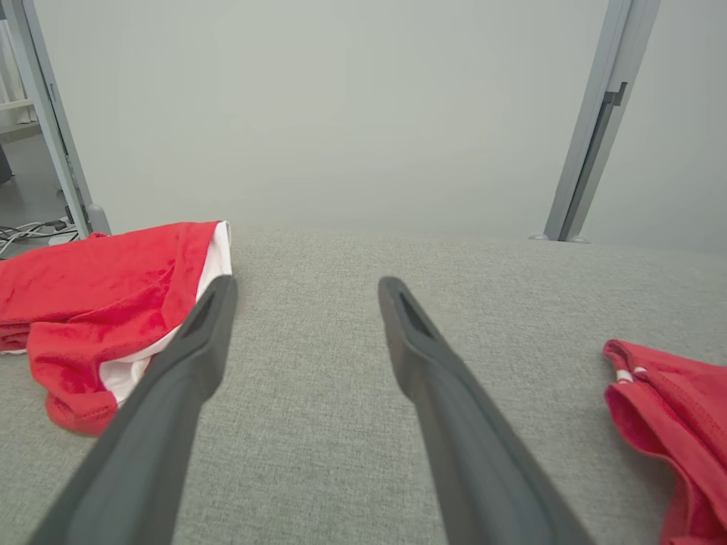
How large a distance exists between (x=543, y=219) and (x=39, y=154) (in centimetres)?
258.7

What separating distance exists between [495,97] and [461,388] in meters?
0.638

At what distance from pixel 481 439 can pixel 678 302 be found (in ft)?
1.126

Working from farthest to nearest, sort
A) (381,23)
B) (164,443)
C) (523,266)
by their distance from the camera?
1. (381,23)
2. (523,266)
3. (164,443)

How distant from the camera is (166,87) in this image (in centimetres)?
63.5

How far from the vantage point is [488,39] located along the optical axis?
564 millimetres

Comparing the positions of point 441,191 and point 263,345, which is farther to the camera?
point 441,191

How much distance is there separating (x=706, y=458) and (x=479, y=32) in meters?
0.591

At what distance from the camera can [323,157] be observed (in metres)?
0.677

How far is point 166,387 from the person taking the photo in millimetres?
66

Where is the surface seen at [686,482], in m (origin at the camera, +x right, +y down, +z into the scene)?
(0.129, 0.084, 0.158)

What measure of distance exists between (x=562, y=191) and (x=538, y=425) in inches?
22.38

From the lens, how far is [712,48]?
548 mm

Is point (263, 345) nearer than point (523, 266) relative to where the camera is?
Yes

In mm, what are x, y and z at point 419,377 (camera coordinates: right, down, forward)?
(11, 22, 79)

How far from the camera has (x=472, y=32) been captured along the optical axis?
0.561 metres

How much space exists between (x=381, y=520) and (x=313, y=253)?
0.253 metres

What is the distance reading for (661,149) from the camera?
0.626m

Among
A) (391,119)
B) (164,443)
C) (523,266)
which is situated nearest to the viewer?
(164,443)

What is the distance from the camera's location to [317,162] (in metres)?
0.682

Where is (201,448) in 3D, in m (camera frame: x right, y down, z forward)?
(-0.087, 0.095, 0.191)

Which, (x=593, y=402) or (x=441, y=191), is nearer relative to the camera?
(x=593, y=402)

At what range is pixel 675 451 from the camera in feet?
0.562
